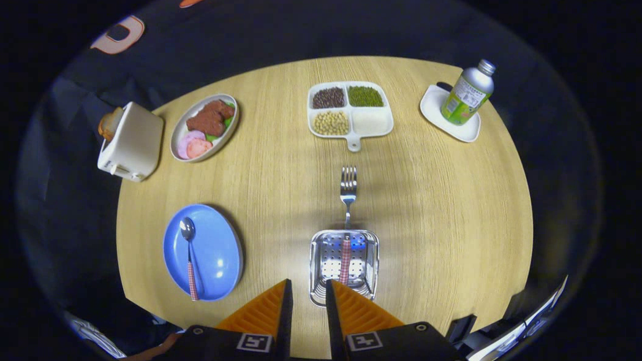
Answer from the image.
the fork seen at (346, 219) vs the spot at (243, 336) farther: The fork seen at (346, 219).
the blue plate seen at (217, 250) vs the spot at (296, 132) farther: The spot at (296, 132).
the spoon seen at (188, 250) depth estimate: 30.6 cm.
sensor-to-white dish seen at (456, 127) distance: 32.6 cm.
